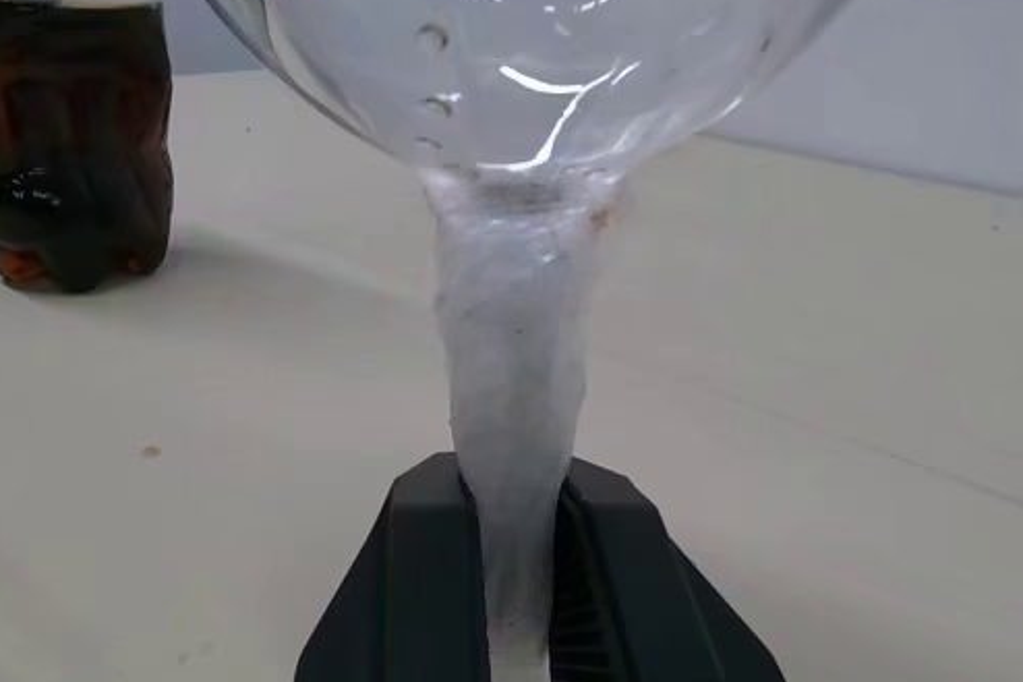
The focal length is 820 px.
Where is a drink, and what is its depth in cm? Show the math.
Pixel: (50, 90)
Edge pixels: (48, 0), (54, 284)
Size in the image = √((54 − 48)² + (284 − 0)²) = 284 px
Real size ≈ 8.0 cm
Depth = focal length × real size / size in the image = 820 × 8.0 / 284 = 23.1 cm
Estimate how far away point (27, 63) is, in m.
0.222
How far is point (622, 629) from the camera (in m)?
0.065
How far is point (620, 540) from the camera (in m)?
0.073
